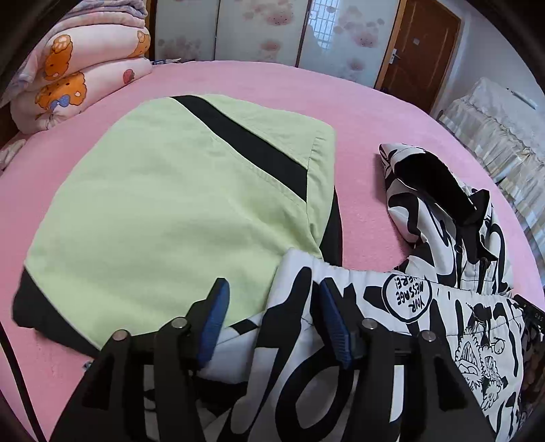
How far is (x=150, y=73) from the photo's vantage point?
67.0 cm

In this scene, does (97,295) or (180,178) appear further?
(180,178)

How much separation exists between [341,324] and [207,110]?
0.838 ft

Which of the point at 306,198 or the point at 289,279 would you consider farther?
the point at 306,198

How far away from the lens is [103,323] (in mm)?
85

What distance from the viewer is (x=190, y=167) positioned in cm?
16.2

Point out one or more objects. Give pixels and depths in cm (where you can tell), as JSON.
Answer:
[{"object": "brown door", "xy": [419, 51]}, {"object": "pink bed", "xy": [358, 112], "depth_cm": 46.4}]

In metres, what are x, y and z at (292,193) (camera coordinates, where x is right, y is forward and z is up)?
(0.016, 0.159, 0.029)

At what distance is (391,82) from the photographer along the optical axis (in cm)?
167.7

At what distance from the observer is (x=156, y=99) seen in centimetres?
21.8

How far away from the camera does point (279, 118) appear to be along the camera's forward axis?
21.6 centimetres

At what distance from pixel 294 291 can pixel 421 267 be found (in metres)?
0.13

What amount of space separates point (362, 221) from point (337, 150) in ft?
0.48

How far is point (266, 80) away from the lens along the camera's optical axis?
22.29 inches

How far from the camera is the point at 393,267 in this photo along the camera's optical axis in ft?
0.53

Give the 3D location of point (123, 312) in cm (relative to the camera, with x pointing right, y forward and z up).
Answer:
(-8.7, 9.4, -4.9)

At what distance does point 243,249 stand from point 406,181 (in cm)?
20.1

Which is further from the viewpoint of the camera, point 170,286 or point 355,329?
point 170,286
